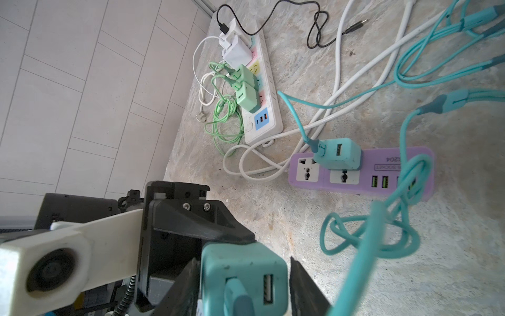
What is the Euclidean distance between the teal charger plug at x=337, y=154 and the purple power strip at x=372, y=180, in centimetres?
Somewhere around 5.7 cm.
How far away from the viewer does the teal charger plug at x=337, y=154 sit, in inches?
7.6 in.
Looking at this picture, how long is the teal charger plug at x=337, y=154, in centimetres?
5.2 cm, roughly.
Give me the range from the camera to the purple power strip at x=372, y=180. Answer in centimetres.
Roughly 20.7 cm from the viewpoint.
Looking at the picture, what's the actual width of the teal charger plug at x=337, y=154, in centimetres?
Around 3.6 cm across.
